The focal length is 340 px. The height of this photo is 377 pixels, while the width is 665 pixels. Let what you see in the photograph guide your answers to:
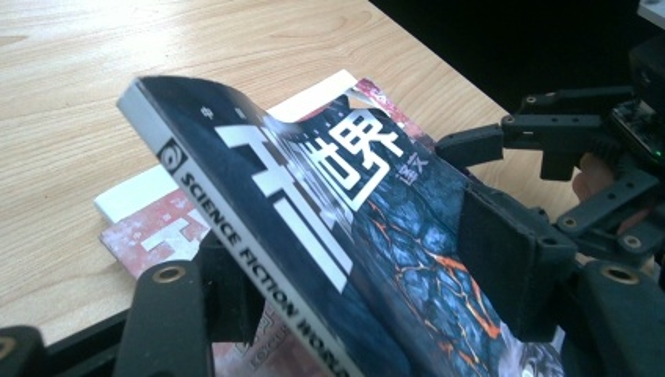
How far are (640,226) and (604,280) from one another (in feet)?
0.393

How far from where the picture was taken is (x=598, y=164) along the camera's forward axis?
191 millimetres

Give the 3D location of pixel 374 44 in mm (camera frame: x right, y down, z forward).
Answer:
(40, -143, 337)

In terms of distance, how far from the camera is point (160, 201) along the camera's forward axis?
0.482 ft

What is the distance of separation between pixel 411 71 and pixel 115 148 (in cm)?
26.5

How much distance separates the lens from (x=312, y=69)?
0.280 m

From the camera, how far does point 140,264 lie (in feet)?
0.430

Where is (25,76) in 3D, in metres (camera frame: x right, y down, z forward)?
(-0.171, -0.062, 0.187)

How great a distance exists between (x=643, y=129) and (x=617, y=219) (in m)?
0.055

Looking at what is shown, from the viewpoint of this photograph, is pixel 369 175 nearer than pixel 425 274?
No

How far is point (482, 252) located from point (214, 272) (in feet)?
0.223

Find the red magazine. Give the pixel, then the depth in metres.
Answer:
[157, 228], 0.140 metres

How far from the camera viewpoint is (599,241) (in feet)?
0.497

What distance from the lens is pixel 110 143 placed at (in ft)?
0.597

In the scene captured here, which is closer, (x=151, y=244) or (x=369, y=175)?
(x=151, y=244)

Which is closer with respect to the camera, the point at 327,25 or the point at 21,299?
the point at 21,299

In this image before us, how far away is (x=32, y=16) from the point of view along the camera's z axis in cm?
21.2

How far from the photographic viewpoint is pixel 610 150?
0.591 feet
